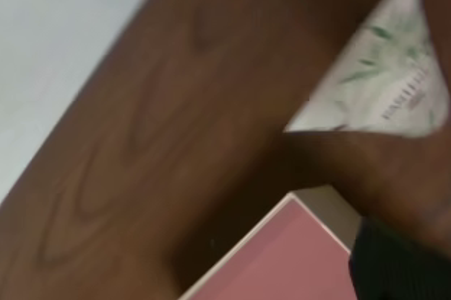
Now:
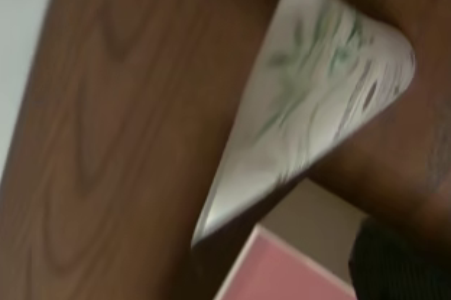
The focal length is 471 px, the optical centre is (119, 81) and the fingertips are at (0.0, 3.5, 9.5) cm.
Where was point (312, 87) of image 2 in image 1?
[387, 67]
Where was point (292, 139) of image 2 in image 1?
[361, 100]
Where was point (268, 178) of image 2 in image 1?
[336, 117]
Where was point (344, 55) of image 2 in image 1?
[413, 53]
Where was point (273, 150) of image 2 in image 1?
[348, 98]
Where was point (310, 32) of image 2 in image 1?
[401, 22]
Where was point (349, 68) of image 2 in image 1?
[412, 65]
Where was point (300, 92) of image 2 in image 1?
[379, 65]
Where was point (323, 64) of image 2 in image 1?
[399, 52]
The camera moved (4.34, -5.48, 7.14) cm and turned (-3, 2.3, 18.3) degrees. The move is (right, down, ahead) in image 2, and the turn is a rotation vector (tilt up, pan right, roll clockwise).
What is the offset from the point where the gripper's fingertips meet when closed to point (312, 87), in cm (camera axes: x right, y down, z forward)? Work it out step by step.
Same point in image 1: (387, 67)
Lens distortion: small
With the camera's turn undone = (387, 67) rotated by (3, -2.3, -18.3) degrees = (343, -36)
Shift in y = -36 - 87 = -123 px
Pixels from centre = -36 - 81 = -117 px
Depth = (focal length * move down - pixels from centre * move ahead) / shift = (471 * (-5.48) - (-117) * 7.14) / (-123) = (-2581.08 - (-835.38)) / (-123) = -1745.7 / (-123) = 14.2 cm
Right of the camera = (x - centre x) * depth / focal length = (312 - 119) * 14.2 / 471 = 5.8 cm
Down from the camera = (y - centre y) * depth / focal length = (87 - 81) * 14.2 / 471 = 0.2 cm
From the fingertips = (right, down, depth) - fingertips = (5.8, 0.2, 14.2) - (0.0, 3.5, 9.5) = (5.8, -3.3, 4.7) cm
Would the fingertips close on that exact spot? no
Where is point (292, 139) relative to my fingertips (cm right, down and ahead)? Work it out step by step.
Same point in image 1: (361, 100)
Lens distortion: small
With the camera's turn undone = (361, 100) rotated by (3, -2.3, -18.3) degrees = (329, 3)
Shift in y = 3 - 139 = -136 px
Pixels from centre = 3 - 81 = -78 px
Depth = (focal length * move down - pixels from centre * move ahead) / shift = (471 * (-5.48) - (-78) * 7.14) / (-136) = (-2581.08 - (-556.92)) / (-136) = -2024.16 / (-136) = 14.9 cm
Right of the camera = (x - centre x) * depth / focal length = (292 - 119) * 14.9 / 471 = 5.5 cm
Down from the camera = (y - centre y) * depth / focal length = (139 - 81) * 14.9 / 471 = 1.8 cm
From the fingertips = (right, down, depth) - fingertips = (5.5, 1.8, 14.9) - (0.0, 3.5, 9.5) = (5.5, -1.7, 5.4) cm
Would the fingertips close on that exact spot? no
